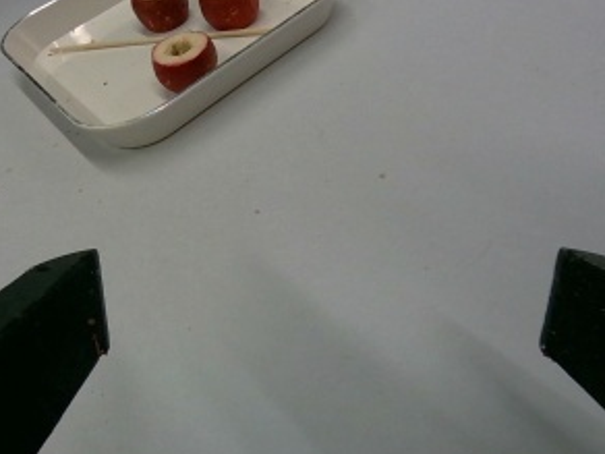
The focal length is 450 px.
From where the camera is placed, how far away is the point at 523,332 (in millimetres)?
122

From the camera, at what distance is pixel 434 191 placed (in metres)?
0.155

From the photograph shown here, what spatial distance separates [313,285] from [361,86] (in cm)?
9.8

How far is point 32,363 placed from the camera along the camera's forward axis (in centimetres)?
6.4

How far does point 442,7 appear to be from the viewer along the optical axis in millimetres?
220

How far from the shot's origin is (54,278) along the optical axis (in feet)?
0.238

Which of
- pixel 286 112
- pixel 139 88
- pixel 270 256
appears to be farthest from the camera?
pixel 139 88

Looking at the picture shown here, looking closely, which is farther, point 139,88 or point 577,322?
point 139,88

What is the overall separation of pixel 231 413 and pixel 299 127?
11.4 cm

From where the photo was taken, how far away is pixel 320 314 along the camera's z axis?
0.442ft

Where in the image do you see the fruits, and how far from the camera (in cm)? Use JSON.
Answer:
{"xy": [185, 61], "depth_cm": 19.2}

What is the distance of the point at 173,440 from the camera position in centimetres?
11.9

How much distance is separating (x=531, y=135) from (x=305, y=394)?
0.119 metres

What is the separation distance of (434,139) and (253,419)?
0.116 m

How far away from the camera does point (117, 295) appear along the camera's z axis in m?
0.150

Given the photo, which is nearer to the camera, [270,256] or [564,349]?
[564,349]

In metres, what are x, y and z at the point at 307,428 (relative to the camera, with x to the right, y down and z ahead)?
(0.001, 0.052, 0.116)

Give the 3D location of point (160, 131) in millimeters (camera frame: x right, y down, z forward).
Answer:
(-60, -41, 189)
